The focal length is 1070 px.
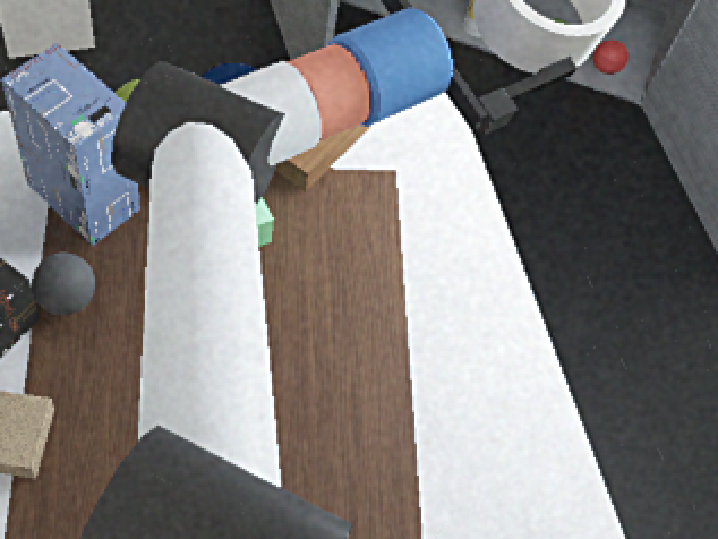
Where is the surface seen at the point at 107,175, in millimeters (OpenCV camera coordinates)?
(-224, -83, 929)

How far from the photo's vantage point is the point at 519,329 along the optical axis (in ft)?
3.32

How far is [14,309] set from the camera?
0.90 meters

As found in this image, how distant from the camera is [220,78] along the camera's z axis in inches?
38.38

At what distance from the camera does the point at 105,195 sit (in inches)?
37.40

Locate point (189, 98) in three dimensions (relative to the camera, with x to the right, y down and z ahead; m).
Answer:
(-0.102, -0.102, 0.627)

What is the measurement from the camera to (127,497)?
37.7cm

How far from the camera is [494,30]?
2.500 feet

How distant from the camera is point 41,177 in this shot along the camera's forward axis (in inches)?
38.31

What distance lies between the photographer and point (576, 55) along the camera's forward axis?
0.76 m
